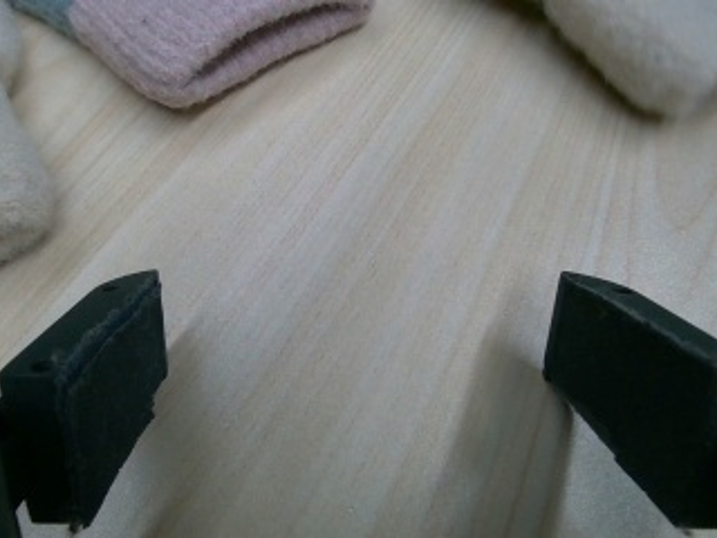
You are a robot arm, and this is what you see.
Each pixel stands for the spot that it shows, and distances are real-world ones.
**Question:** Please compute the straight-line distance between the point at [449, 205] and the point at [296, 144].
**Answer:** 4.4 centimetres.

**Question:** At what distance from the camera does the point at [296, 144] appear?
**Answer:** 13.2 centimetres.

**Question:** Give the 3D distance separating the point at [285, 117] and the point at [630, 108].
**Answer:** 10.0 centimetres.

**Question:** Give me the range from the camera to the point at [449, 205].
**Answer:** 12.6 centimetres.

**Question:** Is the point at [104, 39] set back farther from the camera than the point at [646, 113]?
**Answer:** No.

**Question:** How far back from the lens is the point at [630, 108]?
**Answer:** 14.8 centimetres.

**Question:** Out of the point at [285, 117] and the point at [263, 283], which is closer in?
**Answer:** The point at [263, 283].

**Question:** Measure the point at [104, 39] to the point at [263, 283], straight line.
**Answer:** 8.2 centimetres.

